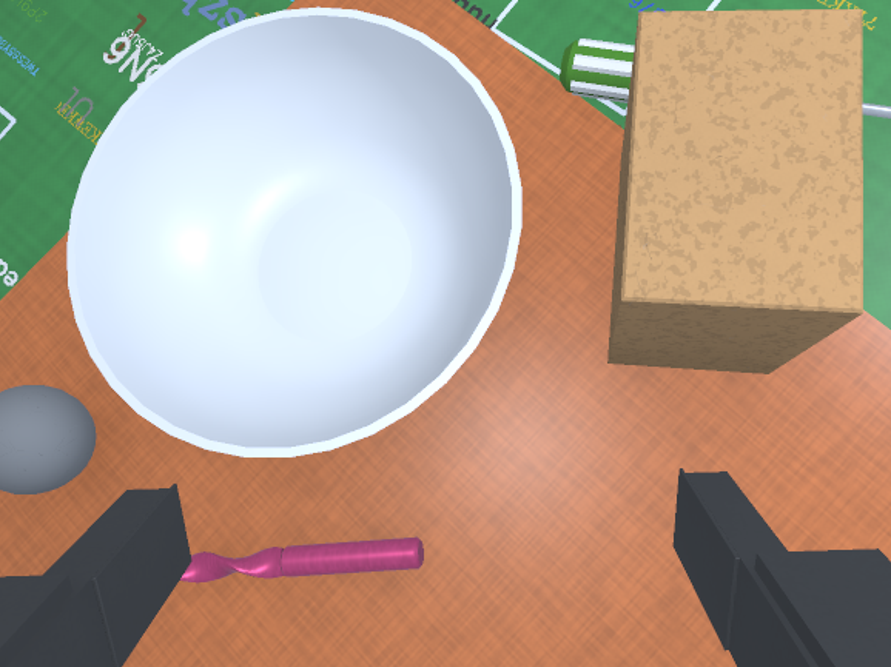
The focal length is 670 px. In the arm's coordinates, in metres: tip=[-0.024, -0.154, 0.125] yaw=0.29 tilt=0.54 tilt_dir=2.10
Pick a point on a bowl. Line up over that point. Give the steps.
Bowl: at (293, 233)
Spot straight below the gripper: (497, 506)
Offset right in the picture ~ -0.076 m
Offset up in the picture ~ 0.107 m
Picture right, in the arm's axes = (cos(yaw), sin(yaw)) = (cos(0.29), sin(0.29)) = (0.958, 0.286)
Picture up, in the arm's axes = (-sin(yaw), cos(yaw)) = (-0.286, 0.958)
Move = offset right * picture right + offset up * picture up = -0.076 * (0.958, 0.286) + 0.107 * (-0.286, 0.958) = (-0.103, 0.081) m
Target = tip + move = (-0.024, -0.154) + (-0.103, 0.081) = (-0.127, -0.073) m
Distance to move = sqrt((-0.103)**2 + 0.081**2) = 0.131 m
Already lined up (within 0.02 m)? 0.131 >= 0.02, so no
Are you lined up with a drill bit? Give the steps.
Drill bit: at (312, 559)
Spot straight below the gripper: (497, 506)
Offset right in the picture ~ -0.064 m
Offset up in the picture ~ -0.016 m
Picture right, in the arm's axes = (cos(yaw), sin(yaw)) = (cos(0.29), sin(0.29)) = (0.958, 0.286)
Picture up, in the arm's axes = (-sin(yaw), cos(yaw)) = (-0.286, 0.958)
Move = offset right * picture right + offset up * picture up = -0.064 * (0.958, 0.286) + (-0.016) * (-0.286, 0.958) = (-0.057, -0.034) m
Target = tip + move = (-0.024, -0.154) + (-0.057, -0.034) = (-0.081, -0.188) m
Distance to move = sqrt((-0.057)**2 + (-0.034)**2) = 0.066 m
Lined up (within 0.02 m)? 0.066 >= 0.02, so no
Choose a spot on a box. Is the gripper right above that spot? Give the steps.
Box: at (739, 188)
Spot straight below the gripper: (497, 506)
Offset right in the picture ~ 0.071 m
Offset up in the picture ~ 0.075 m
Picture right, in the arm's axes = (cos(yaw), sin(yaw)) = (cos(0.29), sin(0.29)) = (0.958, 0.286)
Picture up, in the arm's axes = (-sin(yaw), cos(yaw)) = (-0.286, 0.958)
Move = offset right * picture right + offset up * picture up = 0.071 * (0.958, 0.286) + 0.075 * (-0.286, 0.958) = (0.047, 0.092) m
Target = tip + move = (-0.024, -0.154) + (0.047, 0.092) = (0.023, -0.062) m
Distance to move = sqrt(0.047**2 + 0.092**2) = 0.103 m
Lined up (within 0.02 m)? 0.103 >= 0.02, so no
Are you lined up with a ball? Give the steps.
Ball: at (39, 439)
Spot straight below the gripper: (497, 506)
Offset right in the picture ~ -0.153 m
Offset up in the picture ~ 0.027 m
Picture right, in the arm's axes = (cos(yaw), sin(yaw)) = (cos(0.29), sin(0.29)) = (0.958, 0.286)
Picture up, in the arm's axes = (-sin(yaw), cos(yaw)) = (-0.286, 0.958)
Move = offset right * picture right + offset up * picture up = -0.153 * (0.958, 0.286) + 0.027 * (-0.286, 0.958) = (-0.154, -0.018) m
Target = tip + move = (-0.024, -0.154) + (-0.154, -0.018) = (-0.178, -0.172) m
Distance to move = sqrt((-0.154)**2 + (-0.018)**2) = 0.155 m
Lined up (within 0.02 m)? 0.155 >= 0.02, so no
